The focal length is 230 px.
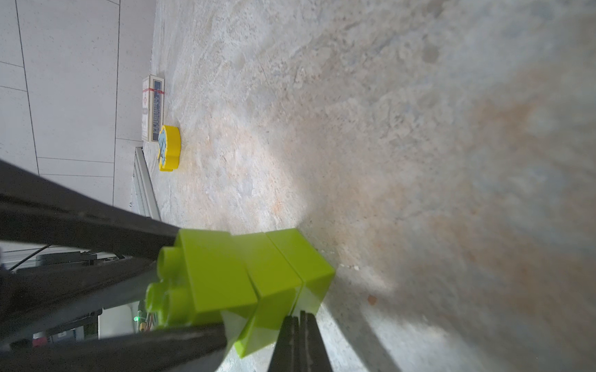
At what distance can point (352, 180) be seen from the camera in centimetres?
9.7

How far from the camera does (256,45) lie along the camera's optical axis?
0.155m

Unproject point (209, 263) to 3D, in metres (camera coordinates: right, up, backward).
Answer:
(-0.032, -0.026, -0.082)

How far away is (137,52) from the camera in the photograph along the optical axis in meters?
0.467

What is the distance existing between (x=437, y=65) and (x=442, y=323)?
0.076m

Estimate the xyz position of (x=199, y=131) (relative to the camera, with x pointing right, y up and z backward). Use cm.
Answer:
(-10.1, 5.1, -23.8)

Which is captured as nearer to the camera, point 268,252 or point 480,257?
point 480,257

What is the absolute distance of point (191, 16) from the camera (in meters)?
0.256

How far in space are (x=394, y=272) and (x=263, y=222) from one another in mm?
87

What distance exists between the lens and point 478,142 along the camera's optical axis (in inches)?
2.57

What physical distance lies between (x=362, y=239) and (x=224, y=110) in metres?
0.154

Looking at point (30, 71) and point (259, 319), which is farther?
point (30, 71)

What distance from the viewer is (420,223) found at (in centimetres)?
7.6

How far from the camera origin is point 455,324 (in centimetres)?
7.0

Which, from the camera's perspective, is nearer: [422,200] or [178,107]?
[422,200]

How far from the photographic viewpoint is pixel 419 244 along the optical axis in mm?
77

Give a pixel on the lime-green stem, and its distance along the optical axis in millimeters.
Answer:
(273, 270), 89 millimeters
